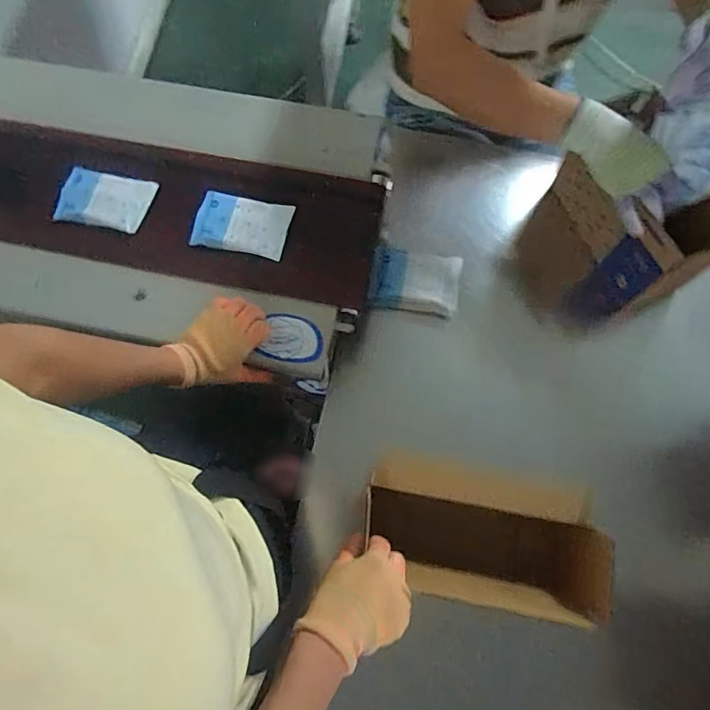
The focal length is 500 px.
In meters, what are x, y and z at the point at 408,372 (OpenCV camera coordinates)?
(0.090, 0.029, 0.845)

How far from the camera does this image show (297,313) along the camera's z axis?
674 mm

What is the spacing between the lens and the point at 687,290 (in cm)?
84.3

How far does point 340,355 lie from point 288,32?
1013 mm

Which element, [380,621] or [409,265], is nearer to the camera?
[380,621]

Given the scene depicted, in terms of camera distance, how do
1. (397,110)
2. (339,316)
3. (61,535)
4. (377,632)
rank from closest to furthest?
(61,535), (377,632), (339,316), (397,110)

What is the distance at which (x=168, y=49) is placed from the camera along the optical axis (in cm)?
164.7

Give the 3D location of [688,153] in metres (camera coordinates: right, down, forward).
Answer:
(0.389, -0.235, 0.583)

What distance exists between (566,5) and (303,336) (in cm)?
62.4

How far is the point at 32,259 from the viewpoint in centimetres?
70.1

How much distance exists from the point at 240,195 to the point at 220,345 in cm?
23.5

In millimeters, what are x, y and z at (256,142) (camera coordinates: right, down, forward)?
(-152, -326, 768)

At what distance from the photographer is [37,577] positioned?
197mm

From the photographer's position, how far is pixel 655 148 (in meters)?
0.588

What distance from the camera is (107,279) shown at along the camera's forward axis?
69.7cm

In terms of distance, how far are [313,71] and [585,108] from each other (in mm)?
1029

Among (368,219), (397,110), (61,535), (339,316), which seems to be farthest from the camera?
(397,110)

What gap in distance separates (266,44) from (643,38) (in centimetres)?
118.5

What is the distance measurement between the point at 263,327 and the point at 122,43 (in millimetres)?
1581

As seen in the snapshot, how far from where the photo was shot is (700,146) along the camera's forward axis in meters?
0.578

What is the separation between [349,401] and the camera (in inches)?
33.84

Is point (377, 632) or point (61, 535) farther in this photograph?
point (377, 632)

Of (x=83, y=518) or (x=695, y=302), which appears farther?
(x=695, y=302)
